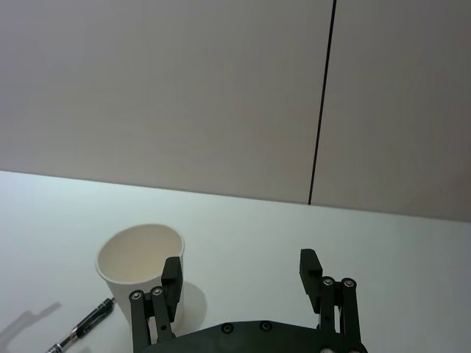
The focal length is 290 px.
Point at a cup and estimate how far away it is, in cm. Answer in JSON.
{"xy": [131, 259], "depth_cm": 33.9}
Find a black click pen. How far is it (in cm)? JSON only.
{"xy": [104, 310], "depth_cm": 36.4}
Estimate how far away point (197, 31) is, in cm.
44.4
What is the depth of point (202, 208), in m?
0.55
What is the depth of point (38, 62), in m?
0.53
